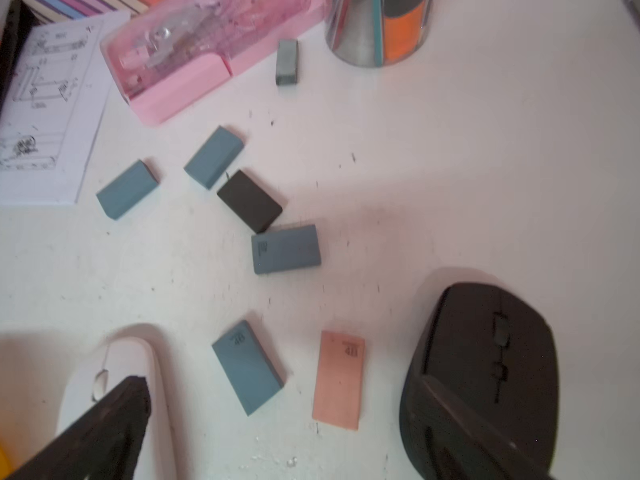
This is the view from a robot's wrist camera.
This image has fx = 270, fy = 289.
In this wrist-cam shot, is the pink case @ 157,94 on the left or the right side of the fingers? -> left
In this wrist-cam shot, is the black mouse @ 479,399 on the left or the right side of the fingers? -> right
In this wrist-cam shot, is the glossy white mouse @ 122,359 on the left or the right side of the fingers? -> left
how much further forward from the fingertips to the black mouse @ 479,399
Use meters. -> 0.02 m
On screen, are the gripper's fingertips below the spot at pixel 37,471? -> no
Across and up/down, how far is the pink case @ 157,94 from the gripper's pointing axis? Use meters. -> 0.12 m left, 0.09 m up
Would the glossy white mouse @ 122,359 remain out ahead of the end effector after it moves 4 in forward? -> no
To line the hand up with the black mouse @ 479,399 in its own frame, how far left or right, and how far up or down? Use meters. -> 0.09 m right, 0.04 m down
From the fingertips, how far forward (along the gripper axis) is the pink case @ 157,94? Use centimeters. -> 21 cm
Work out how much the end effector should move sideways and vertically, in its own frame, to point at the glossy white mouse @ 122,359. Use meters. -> 0.11 m left, 0.06 m down
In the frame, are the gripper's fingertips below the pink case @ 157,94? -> yes
